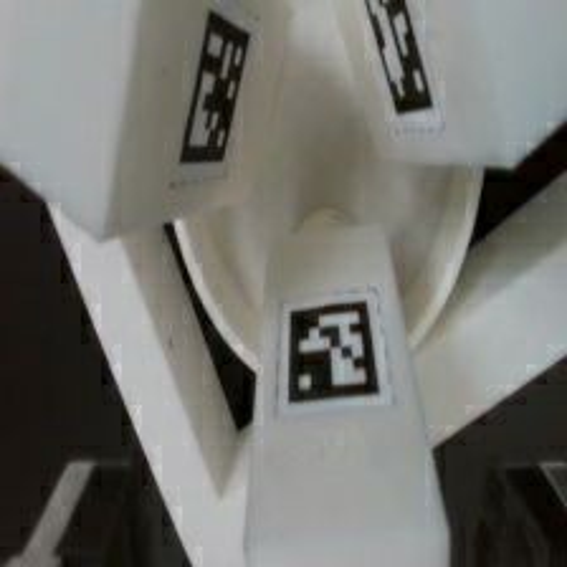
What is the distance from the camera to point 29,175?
0.242 feet

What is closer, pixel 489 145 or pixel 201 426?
pixel 489 145

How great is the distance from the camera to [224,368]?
0.172 meters

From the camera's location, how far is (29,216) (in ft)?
0.573

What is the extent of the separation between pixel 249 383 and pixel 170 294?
43mm

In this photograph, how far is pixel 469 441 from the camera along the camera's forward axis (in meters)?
0.169

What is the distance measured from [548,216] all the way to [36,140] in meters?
0.146

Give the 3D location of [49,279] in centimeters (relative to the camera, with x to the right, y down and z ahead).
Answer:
(-10.6, 0.0, 17.9)

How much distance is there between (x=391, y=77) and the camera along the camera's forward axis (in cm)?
9.7

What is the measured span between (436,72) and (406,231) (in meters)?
0.076

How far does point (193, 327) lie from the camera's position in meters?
0.157

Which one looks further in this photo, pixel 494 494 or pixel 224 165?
pixel 224 165

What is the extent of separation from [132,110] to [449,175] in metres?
0.108

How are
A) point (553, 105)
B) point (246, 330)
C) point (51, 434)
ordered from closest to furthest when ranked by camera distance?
point (553, 105) → point (246, 330) → point (51, 434)

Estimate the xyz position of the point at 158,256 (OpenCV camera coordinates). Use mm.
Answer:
(-48, -5, 150)

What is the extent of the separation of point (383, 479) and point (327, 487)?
11mm

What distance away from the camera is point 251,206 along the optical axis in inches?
6.09

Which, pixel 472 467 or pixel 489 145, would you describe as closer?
pixel 489 145

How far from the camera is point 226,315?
144mm

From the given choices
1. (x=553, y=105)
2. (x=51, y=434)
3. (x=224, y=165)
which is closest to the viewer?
(x=553, y=105)

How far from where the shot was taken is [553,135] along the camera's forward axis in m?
0.143

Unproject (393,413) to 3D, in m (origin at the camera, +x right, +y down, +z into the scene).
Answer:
(0.022, 0.016, 0.084)

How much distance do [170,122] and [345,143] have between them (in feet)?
0.259
